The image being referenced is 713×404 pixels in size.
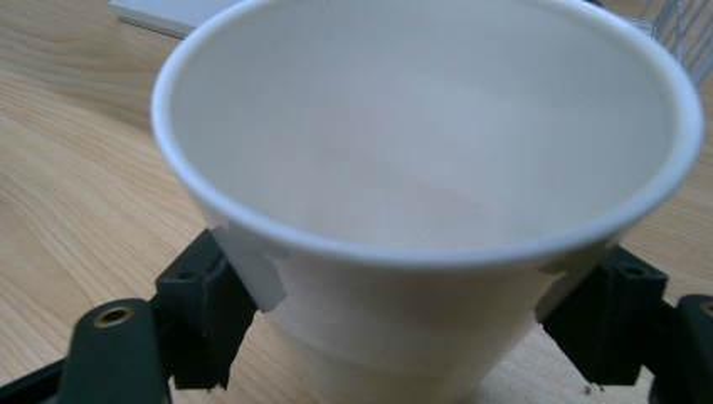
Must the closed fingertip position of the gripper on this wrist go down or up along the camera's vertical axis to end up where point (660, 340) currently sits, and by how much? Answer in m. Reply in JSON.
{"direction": "down", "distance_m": 0.019}

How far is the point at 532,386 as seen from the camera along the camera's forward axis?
118 millimetres

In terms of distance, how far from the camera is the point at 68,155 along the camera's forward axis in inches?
7.84

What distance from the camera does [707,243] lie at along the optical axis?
5.98 inches

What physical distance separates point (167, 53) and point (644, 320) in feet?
1.029

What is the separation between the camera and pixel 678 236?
154 millimetres

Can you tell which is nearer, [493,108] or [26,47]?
[493,108]

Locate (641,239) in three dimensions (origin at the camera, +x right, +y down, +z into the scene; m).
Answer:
(0.121, 0.016, 0.154)

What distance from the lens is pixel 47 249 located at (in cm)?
15.8

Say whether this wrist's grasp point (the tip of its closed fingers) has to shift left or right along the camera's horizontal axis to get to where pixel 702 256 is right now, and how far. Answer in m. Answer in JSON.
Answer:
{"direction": "right", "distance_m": 0.132}

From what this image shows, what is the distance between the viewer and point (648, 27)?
24.6 centimetres

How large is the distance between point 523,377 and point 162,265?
144mm

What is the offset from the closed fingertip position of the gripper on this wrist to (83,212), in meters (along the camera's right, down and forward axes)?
(-0.138, -0.001, 0.059)

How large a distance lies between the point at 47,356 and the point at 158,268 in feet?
0.146

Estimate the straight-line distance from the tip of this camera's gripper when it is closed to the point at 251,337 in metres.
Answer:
0.065

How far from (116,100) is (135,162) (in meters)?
0.070

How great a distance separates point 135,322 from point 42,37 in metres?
0.356

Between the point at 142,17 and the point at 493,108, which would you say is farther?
the point at 142,17

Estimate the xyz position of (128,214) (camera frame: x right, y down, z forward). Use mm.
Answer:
(-106, 6, 170)

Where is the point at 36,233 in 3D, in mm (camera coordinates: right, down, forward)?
(-145, 14, 165)

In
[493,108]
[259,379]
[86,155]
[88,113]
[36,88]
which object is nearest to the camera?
[493,108]

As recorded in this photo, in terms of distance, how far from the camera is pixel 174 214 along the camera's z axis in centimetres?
16.9

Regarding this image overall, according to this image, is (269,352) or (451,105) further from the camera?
(269,352)

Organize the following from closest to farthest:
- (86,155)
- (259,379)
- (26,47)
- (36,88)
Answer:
(259,379) < (86,155) < (36,88) < (26,47)

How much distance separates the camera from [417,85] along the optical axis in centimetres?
9.3

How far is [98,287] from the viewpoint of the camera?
0.146 metres
